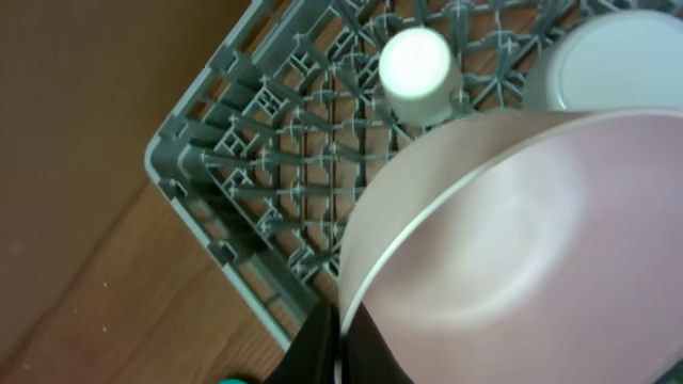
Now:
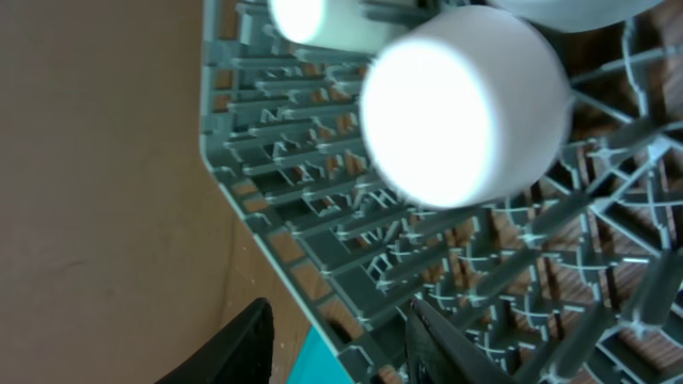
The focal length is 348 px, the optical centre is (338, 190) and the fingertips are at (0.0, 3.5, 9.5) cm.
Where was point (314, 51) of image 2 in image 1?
[378, 104]
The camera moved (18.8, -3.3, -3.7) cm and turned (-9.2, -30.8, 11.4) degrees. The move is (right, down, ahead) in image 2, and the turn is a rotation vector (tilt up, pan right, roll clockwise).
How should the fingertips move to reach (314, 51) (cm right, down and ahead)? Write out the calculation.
In image 1: (378, 104)
Lens distortion: small
Corrected for the turn = (378, 104) rotated by (9.2, 30.8, -11.4) degrees = (580, -20)
Shift in x = 580 - 314 = 266 px
Pixels from centre = 580 - 338 = 242 px
Depth = (focal length × move right - pixels from centre × move ahead) / shift = (348 × 18.8 - 242 × (-3.7)) / 266 = (6542.4 - (-895.4)) / 266 = 7437.8 / 266 = 28.0 cm
Right of the camera = (x - centre x) × depth / focal length = (314 - 338) × 28.0 / 348 = -1.9 cm
Down from the camera = (y - centre y) × depth / focal length = (51 - 190) × 28.0 / 348 = -11.2 cm
From the fingertips = (right, down, depth) - fingertips = (-1.9, -11.2, 28.0) - (0.0, 3.5, 9.5) = (-1.9, -14.7, 18.5) cm
Between the fingers? no
